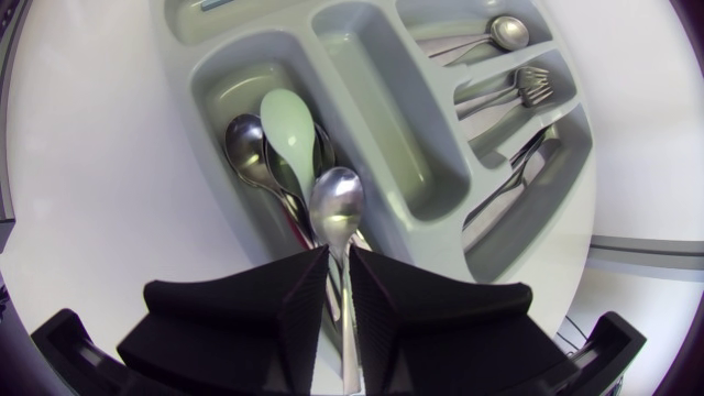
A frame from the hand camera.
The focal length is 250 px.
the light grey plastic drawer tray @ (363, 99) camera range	5.6 inches
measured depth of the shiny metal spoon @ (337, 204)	4.3 inches
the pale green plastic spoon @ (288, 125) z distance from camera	4.4 inches
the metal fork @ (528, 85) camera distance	7.8 inches
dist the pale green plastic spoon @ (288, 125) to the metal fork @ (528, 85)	10.0 inches
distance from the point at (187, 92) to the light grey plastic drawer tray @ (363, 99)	3.8 inches
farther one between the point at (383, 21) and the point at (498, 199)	the point at (498, 199)
